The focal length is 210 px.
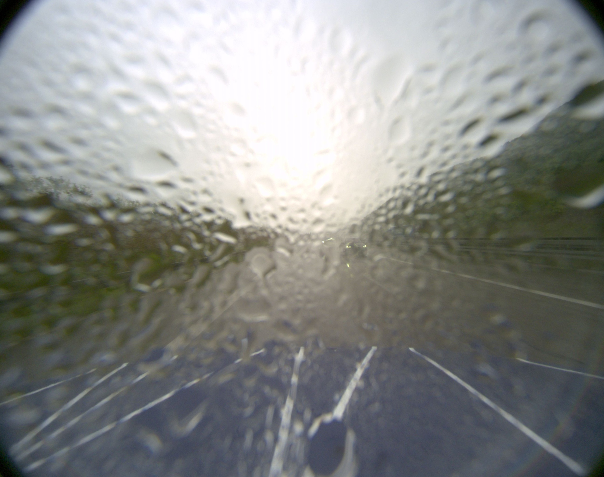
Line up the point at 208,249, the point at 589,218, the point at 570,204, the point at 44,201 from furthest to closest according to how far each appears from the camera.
the point at 570,204 → the point at 589,218 → the point at 208,249 → the point at 44,201

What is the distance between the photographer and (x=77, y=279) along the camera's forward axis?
8.20 meters

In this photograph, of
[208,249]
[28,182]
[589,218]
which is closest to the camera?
[28,182]

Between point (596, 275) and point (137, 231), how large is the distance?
2409cm

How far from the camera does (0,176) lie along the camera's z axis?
415 inches

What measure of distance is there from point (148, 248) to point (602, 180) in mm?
51337

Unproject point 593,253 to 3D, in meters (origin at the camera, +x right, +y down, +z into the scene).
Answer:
(12.87, 0.58, 9.40)

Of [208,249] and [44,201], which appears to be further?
[208,249]

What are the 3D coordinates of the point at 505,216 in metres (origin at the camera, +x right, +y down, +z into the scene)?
(36.78, -4.32, 38.56)

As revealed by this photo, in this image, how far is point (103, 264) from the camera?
9.90 meters

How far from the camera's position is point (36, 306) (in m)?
4.07

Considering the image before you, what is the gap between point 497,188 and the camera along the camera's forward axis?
63.0 meters

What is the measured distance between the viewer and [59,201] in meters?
12.9

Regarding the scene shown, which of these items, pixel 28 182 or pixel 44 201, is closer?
pixel 28 182

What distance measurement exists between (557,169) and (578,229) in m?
34.1

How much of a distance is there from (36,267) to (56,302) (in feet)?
17.9

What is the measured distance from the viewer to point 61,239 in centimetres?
983

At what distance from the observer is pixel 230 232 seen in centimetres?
3522

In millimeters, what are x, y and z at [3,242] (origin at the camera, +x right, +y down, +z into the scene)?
(-11146, 70, 7877)

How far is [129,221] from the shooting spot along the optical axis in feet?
54.2

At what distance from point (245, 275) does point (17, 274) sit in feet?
24.1

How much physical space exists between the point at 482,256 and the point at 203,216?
30511 mm

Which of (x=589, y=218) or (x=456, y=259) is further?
(x=589, y=218)
